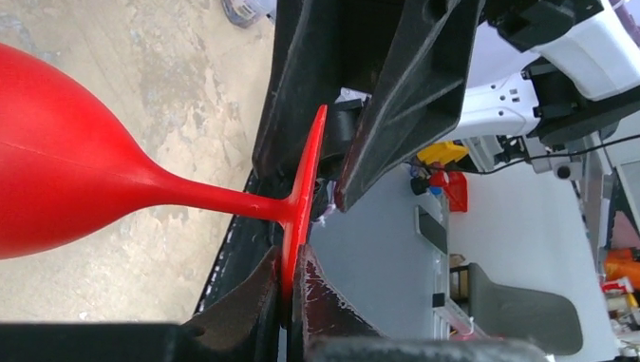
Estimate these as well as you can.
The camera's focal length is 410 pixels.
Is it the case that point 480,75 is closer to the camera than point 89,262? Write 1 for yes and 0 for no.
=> 0
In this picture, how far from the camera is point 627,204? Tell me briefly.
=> Maybe 261.8 cm.
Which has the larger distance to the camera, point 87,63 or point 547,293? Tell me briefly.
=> Point 547,293 is the farther one.
